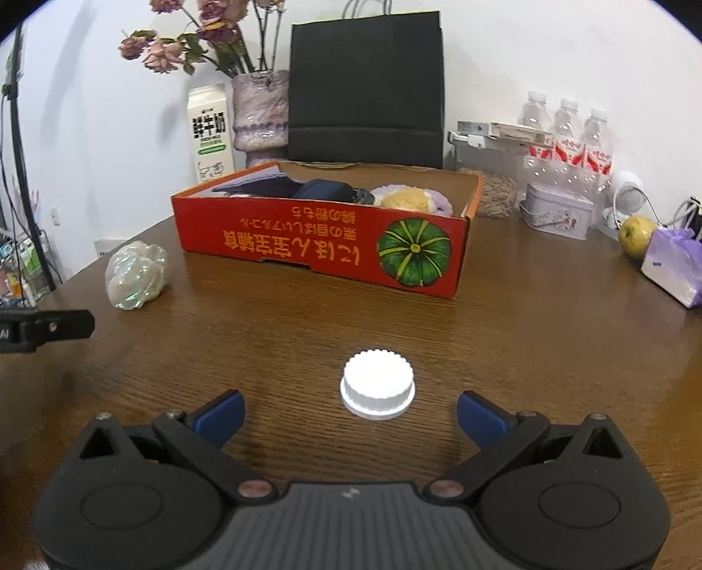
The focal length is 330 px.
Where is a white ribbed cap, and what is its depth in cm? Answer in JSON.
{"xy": [378, 379], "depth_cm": 16.7}
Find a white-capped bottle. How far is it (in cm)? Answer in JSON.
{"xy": [569, 149], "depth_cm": 40.1}
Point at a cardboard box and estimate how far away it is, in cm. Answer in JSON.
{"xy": [381, 246], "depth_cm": 25.6}
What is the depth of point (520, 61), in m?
0.378
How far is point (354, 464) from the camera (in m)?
0.144
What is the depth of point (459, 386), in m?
0.183
